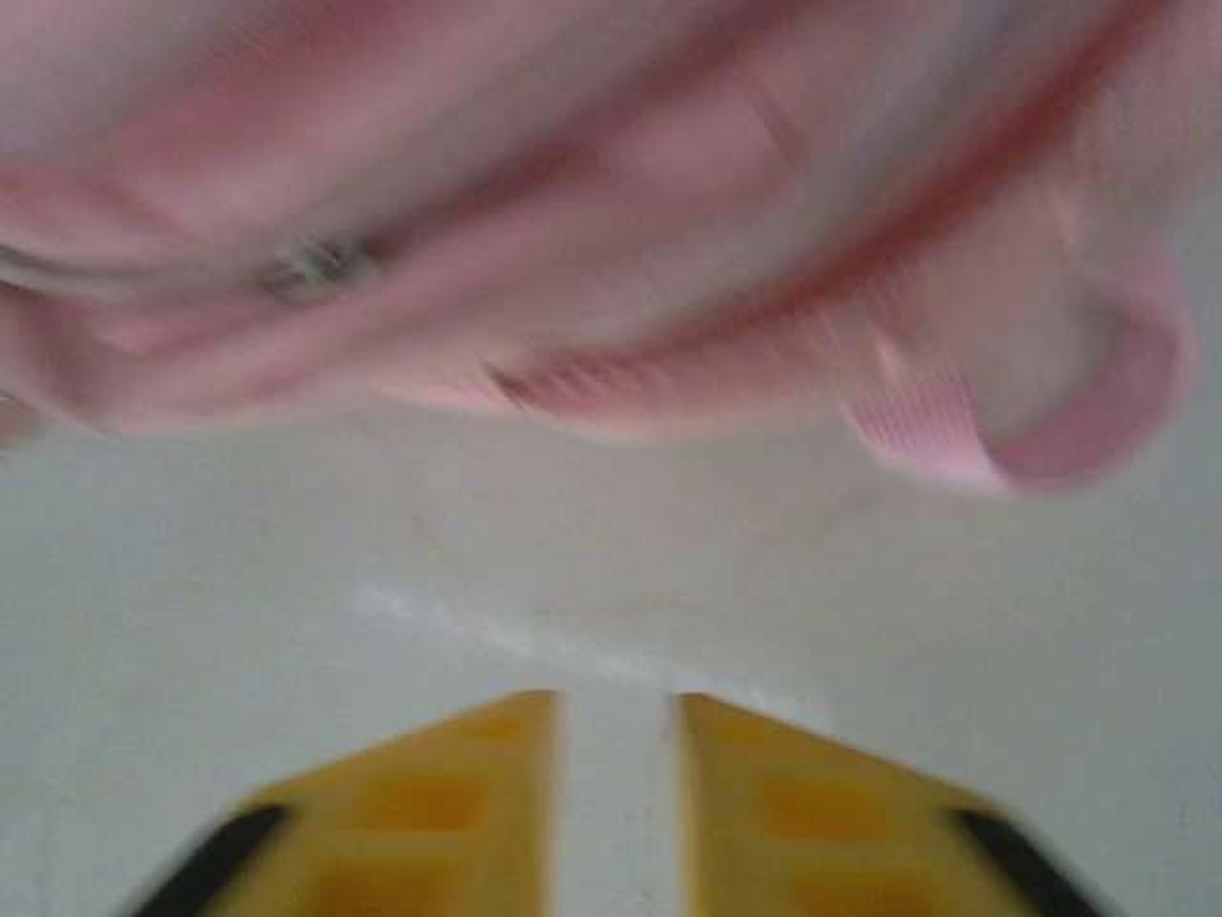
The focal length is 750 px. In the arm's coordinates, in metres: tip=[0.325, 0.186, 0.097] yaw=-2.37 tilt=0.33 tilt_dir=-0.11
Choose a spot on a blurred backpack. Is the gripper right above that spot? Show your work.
Blurred backpack: pixel (575, 230)
Spot straight below the gripper: (692, 535)
Error right in the picture ≈ -0.024 m
Error up in the picture ≈ 0.067 m
Picture right, in the arm's axes = (cos(yaw), sin(yaw)) = (cos(-2.37), sin(-2.37)) = (-0.717, -0.697)
Picture up, in the arm's axes = (-sin(yaw), cos(yaw)) = (0.697, -0.717)
Move = error right × picture right + error up × picture up = -0.024 × (-0.717, -0.697) + 0.067 × (0.697, -0.717) = (0.064, -0.031) m
New position = tip + move = (0.325, 0.186) + (0.064, -0.031) = (0.389, 0.155) m
Distance to move = √(0.064² + (-0.031)²) = 0.071 m
Lined up (within 0.02 m)? 0.071 ≥ 0.02, so no
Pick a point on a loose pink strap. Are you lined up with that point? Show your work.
Loose pink strap: pixel (1070, 409)
Spot straight below the gripper: (692, 535)
Error right in the picture ≈ 0.074 m
Error up in the picture ≈ 0.031 m
Picture right, in the arm's axes = (cos(yaw), sin(yaw)) = (cos(-2.37), sin(-2.37)) = (-0.717, -0.697)
Picture up, in the arm's axes = (-sin(yaw), cos(yaw)) = (0.697, -0.717)
Move = error right × picture right + error up × picture up = 0.074 × (-0.717, -0.697) + 0.031 × (0.697, -0.717) = (-0.031, -0.074) m
New position = tip + move = (0.325, 0.186) + (-0.031, -0.074) = (0.294, 0.112) m
Distance to move = √((-0.031)² + (-0.074)²) = 0.080 m
Lined up (within 0.02 m)? 0.080 ≥ 0.02, so no
